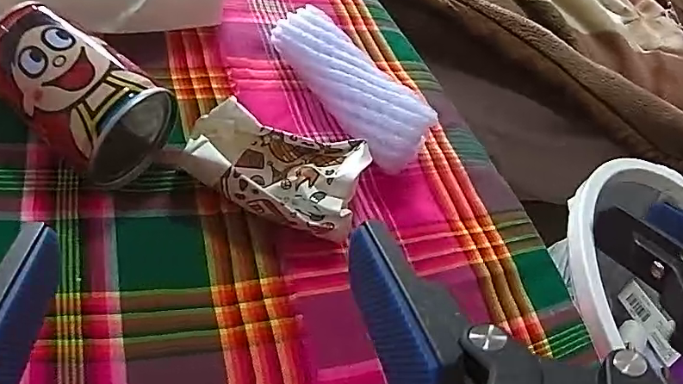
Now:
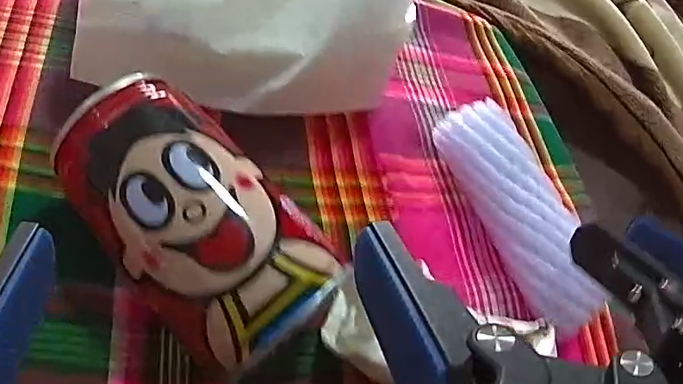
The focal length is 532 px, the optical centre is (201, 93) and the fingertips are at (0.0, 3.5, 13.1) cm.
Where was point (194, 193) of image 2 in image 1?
[59, 51]
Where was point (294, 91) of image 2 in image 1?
[147, 13]
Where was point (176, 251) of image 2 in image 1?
[50, 86]
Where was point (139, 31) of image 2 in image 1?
out of view
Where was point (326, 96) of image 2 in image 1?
[174, 15]
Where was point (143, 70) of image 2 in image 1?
[32, 0]
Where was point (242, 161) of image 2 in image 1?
[95, 40]
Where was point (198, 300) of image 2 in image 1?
[63, 111]
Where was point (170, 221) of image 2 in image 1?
[46, 69]
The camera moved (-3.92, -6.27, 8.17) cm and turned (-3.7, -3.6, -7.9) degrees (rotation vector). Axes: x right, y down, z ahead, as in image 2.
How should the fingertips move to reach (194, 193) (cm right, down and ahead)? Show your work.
Match in image 1: (59, 51)
Lens distortion: small
With the camera's turn undone = (59, 51) rotated by (3.7, 3.6, 7.9) degrees = (103, 0)
Disparity in y = 0 - 193 = -193 px
Pixels from centre = 0 - 93 = -93 px
Depth = (focal length * move down - pixels from centre * move ahead) / disparity = (532 * (-6.27) - (-93) * 8.17) / (-193) = (-3335.64 - (-759.81)) / (-193) = -2575.83 / (-193) = 13.3 cm
Right of the camera = (x - centre x) * depth / focal length = (194 - 201) * 13.3 / 532 = -0.2 cm
Down from the camera = (y - centre y) * depth / focal length = (193 - 93) * 13.3 / 532 = 2.5 cm
From the fingertips = (right, down, depth) - fingertips = (-0.2, 2.5, 13.3) - (0.0, 3.5, 13.1) = (-0.2, -1.0, 0.2) cm
Is that point where the fingertips would close? maybe
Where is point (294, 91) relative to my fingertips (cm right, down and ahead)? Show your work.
Match in image 1: (147, 13)
Lens distortion: small
With the camera's turn undone = (147, 13) rotated by (3.7, 3.6, 7.9) degrees = (194, -27)
Disparity in y = -27 - 91 = -118 px
Pixels from centre = -27 - 93 = -120 px
Depth = (focal length * move down - pixels from centre * move ahead) / disparity = (532 * (-6.27) - (-120) * 8.17) / (-118) = (-3335.64 - (-980.4)) / (-118) = -2355.24 / (-118) = 20.0 cm
Right of the camera = (x - centre x) * depth / focal length = (294 - 201) * 20.0 / 532 = 3.5 cm
Down from the camera = (y - centre y) * depth / focal length = (91 - 93) * 20.0 / 532 = -0.1 cm
From the fingertips = (right, down, depth) - fingertips = (3.5, -0.1, 20.0) - (0.0, 3.5, 13.1) = (3.5, -3.6, 6.9) cm
Is that point where the fingertips would close? no
